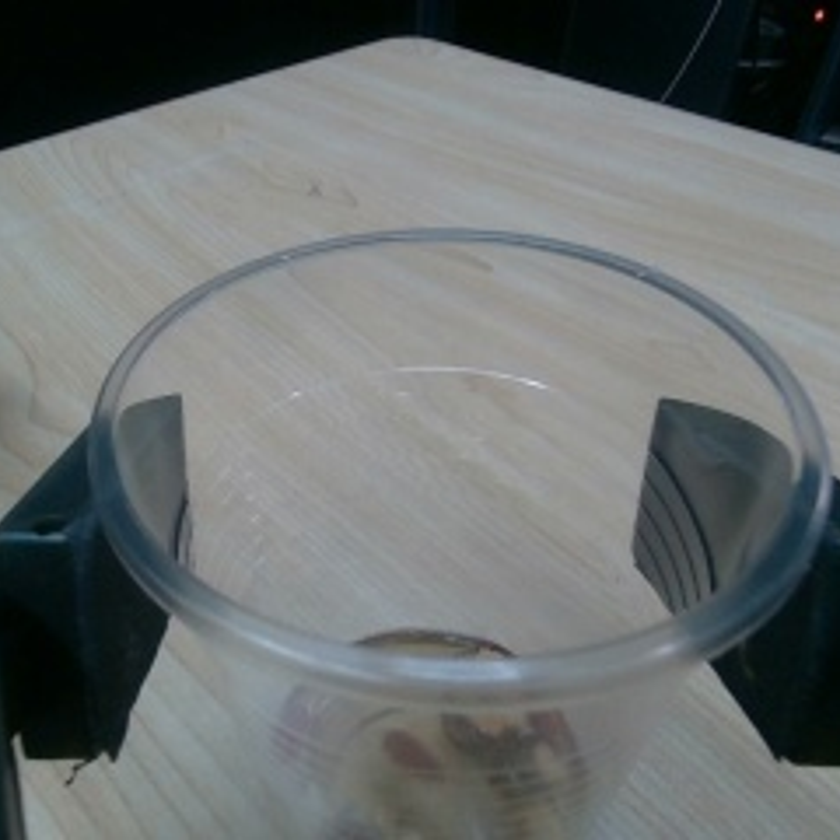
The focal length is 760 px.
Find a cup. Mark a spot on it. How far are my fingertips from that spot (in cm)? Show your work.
Where the fingertips would meet: pixel (398, 464), depth ~ 11.2 cm
Cup: pixel (407, 575), depth ~ 16.0 cm
Ahead = object depth - fingertip depth = 16.0 - 11.2 = 4.8 cm
Right of the fingertips ~ 0.6 cm
Down from the fingertips ~ 2.6 cm
Straight-line distance = sqrt(ahead**2 + right**2 + down**2) = sqrt(4.8**2 + 0.6**2 + 2.6**2) = 5.5 cm
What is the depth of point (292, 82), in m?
0.437
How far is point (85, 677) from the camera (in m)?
0.072
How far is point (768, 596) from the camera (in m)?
0.062
